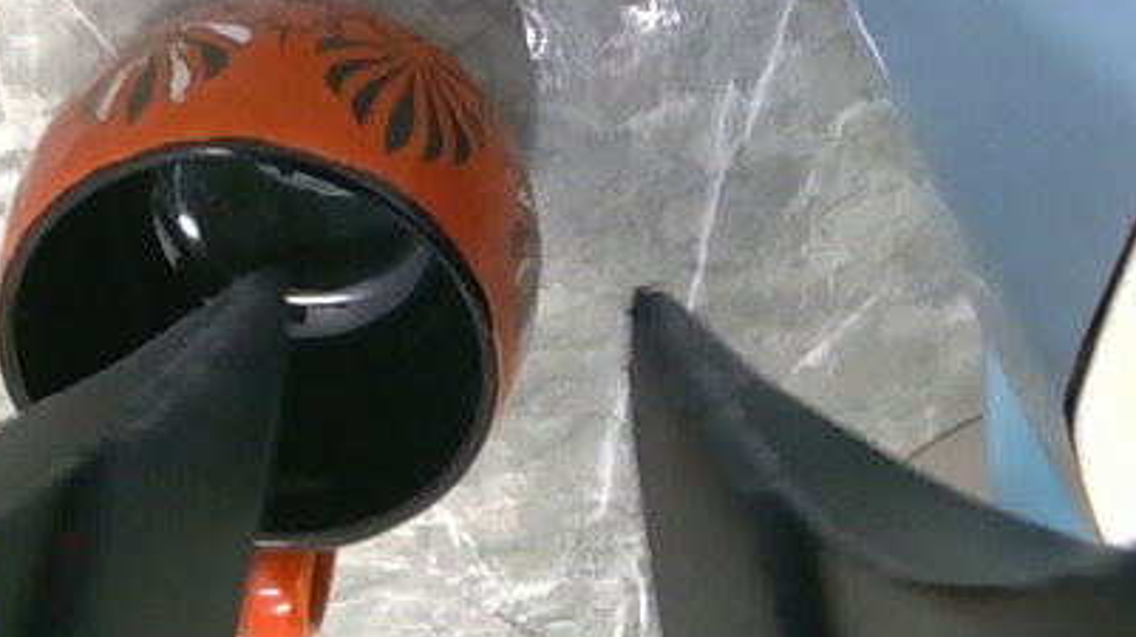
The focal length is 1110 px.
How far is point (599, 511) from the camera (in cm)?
25.4
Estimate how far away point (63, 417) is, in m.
0.095
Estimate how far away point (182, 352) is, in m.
0.113
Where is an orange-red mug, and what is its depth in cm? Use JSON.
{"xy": [293, 140], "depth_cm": 14.1}
